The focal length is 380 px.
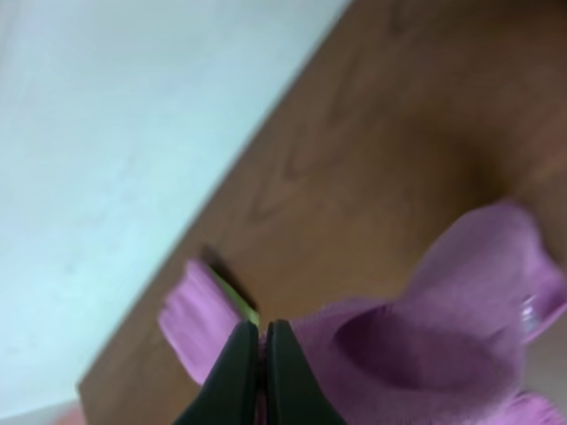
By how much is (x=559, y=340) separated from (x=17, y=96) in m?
0.63

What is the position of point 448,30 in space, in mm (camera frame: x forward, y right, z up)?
(459, 193, 215)

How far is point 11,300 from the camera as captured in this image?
651 millimetres

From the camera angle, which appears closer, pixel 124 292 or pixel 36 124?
pixel 36 124

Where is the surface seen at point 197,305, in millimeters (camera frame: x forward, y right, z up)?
(627, -142, -153)

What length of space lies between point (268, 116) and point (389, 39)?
0.21 meters

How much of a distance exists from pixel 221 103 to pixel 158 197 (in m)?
0.20

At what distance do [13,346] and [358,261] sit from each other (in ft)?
2.36

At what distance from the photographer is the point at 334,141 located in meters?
0.54

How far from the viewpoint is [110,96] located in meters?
0.49

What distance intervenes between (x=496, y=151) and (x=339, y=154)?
190mm

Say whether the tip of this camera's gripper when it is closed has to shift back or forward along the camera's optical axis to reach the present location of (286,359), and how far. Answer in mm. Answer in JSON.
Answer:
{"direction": "back", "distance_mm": 23}

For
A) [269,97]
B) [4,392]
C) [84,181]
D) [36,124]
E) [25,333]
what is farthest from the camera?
[4,392]

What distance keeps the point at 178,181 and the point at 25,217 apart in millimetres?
239

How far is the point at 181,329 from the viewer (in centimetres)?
64.1

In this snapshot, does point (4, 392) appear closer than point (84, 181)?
No

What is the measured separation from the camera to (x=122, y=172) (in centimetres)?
58.1

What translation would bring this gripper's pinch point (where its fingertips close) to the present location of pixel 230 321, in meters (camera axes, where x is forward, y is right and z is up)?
(0.481, -0.074, -0.131)

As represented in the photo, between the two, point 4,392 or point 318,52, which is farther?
point 4,392

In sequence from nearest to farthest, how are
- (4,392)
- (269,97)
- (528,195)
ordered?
1. (528,195)
2. (269,97)
3. (4,392)

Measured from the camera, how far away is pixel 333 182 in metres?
0.54

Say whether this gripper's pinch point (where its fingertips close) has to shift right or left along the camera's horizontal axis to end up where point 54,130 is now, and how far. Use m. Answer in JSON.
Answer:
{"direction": "left", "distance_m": 0.293}

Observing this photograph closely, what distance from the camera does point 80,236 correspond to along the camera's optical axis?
0.63 meters

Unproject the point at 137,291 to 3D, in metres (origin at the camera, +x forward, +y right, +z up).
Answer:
(0.811, -0.316, -0.170)

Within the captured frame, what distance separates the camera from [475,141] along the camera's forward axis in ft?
1.42

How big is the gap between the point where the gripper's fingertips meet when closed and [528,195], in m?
0.40

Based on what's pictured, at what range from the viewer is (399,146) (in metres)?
0.48
